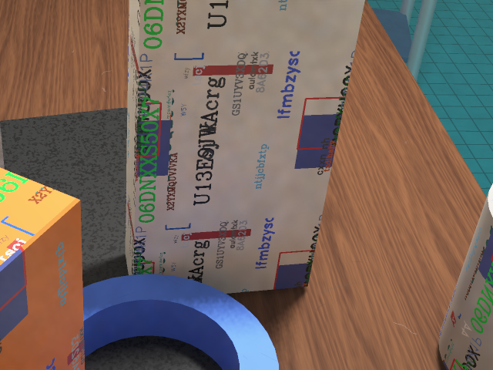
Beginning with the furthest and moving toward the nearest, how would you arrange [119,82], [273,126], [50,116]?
[119,82] → [50,116] → [273,126]

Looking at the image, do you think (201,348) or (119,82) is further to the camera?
(119,82)

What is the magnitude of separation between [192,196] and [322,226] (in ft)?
0.399

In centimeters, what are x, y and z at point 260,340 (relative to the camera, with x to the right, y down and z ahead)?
(0.6, 6.9, 36.2)

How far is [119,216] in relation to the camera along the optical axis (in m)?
0.457

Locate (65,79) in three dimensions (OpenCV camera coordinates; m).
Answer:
(-0.127, -0.074, 0.573)

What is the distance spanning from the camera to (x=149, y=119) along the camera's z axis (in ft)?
1.125

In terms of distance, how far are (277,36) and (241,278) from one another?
0.441 ft

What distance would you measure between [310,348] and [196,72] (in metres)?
0.148

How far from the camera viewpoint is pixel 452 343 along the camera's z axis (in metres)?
0.379

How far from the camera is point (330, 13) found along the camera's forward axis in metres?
0.331

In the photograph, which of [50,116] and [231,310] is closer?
[231,310]

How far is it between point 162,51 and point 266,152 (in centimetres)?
7.1

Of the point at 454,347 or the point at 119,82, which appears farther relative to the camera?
the point at 119,82

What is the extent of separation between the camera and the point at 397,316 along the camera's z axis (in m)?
0.419

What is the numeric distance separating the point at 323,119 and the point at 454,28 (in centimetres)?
188.6

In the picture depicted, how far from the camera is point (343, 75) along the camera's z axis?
35.1cm

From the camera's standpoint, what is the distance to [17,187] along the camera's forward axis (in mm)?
215

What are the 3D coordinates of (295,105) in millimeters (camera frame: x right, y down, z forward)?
(21, -34, 355)

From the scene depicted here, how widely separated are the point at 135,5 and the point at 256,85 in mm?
60

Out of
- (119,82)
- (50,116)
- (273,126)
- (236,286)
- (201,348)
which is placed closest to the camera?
(273,126)

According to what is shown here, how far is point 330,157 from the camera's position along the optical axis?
37.7 centimetres

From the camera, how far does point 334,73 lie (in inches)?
13.75
